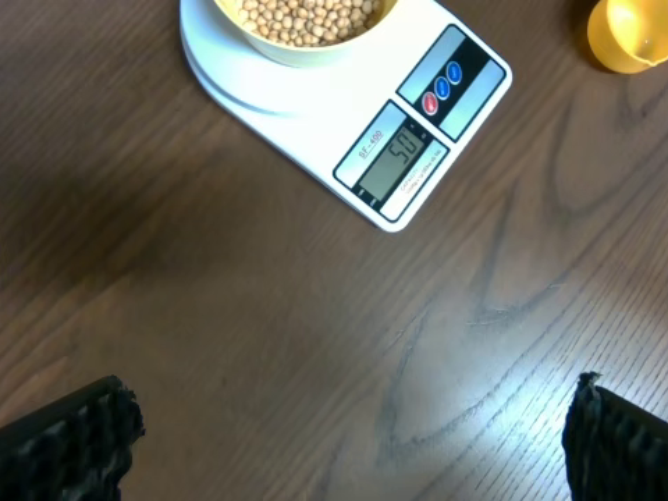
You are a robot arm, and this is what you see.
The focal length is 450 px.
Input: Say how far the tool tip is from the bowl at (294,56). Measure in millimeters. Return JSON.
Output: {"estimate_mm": 224}
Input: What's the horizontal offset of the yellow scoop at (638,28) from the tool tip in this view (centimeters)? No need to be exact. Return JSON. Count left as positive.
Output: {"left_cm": -21}
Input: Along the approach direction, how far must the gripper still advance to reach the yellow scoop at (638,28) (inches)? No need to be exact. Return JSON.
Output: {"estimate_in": 12}
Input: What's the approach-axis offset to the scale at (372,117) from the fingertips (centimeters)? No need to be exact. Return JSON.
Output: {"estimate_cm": 24}
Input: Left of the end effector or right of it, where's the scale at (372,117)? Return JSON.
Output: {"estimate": "right"}
